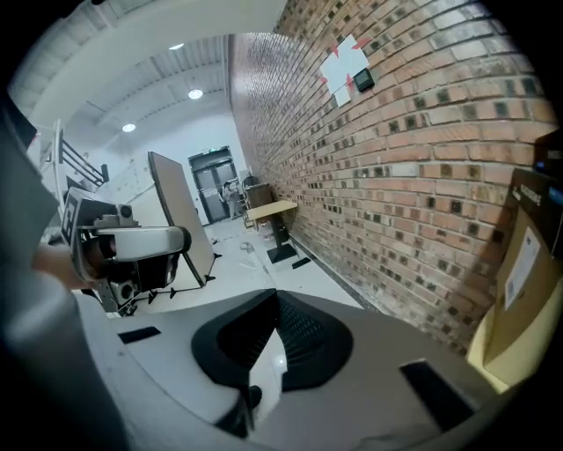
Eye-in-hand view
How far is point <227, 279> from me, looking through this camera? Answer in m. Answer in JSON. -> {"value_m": 1.70}
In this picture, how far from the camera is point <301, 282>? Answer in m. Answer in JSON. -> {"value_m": 1.35}
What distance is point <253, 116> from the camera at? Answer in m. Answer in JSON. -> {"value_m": 2.06}
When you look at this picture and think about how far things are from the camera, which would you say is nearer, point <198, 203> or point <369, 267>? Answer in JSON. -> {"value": "point <369, 267>"}
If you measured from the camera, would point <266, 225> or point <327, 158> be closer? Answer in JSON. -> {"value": "point <327, 158>"}
